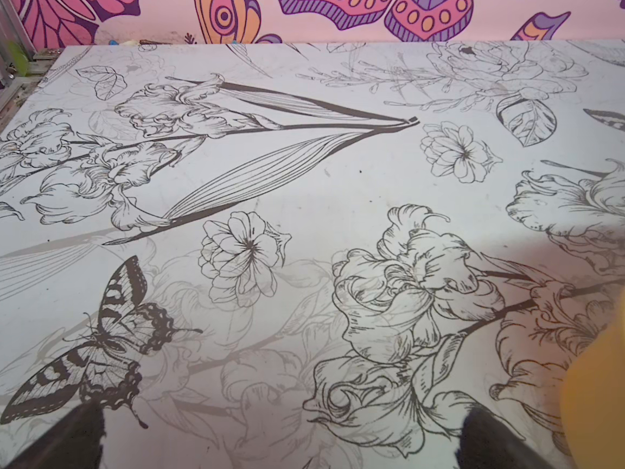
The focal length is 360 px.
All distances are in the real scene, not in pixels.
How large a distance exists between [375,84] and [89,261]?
26.8 centimetres

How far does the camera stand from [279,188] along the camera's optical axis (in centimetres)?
25.3

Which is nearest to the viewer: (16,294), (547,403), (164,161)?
(547,403)

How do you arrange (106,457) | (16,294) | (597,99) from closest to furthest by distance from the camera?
(106,457), (16,294), (597,99)

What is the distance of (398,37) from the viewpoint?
1.302 ft

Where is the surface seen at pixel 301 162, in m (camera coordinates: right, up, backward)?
(-0.009, 0.051, -0.270)

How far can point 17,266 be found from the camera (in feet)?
0.695

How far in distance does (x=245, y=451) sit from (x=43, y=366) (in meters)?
0.112

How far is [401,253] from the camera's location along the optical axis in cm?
22.3

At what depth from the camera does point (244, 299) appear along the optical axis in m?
0.203

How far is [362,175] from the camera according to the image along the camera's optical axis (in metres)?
0.262

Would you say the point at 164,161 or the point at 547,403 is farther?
the point at 164,161

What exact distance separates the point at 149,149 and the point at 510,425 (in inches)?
11.01

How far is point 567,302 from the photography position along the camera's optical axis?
0.208 m

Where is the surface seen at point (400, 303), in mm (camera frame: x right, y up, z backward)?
(47, -35, -205)

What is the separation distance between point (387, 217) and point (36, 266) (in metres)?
0.220

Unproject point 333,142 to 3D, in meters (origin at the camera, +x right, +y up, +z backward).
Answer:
(0.016, 0.068, -0.284)

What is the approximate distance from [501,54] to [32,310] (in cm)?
43.6

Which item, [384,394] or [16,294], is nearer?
[384,394]

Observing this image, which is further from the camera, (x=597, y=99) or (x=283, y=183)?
(x=597, y=99)

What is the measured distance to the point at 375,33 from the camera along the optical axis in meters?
0.395

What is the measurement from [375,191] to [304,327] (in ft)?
0.348

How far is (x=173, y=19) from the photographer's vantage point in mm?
388
